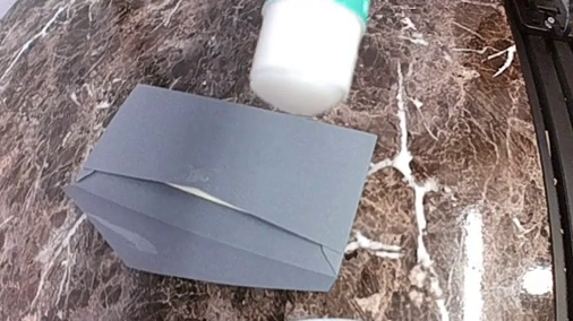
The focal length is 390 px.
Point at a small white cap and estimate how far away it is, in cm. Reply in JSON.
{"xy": [305, 57], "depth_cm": 7.2}
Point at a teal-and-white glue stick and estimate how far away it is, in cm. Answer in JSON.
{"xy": [315, 12], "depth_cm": 7.2}
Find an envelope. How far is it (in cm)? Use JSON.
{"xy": [202, 188], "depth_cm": 26.6}
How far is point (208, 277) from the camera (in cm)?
21.9
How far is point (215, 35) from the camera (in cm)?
36.0
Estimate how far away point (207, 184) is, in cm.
26.6
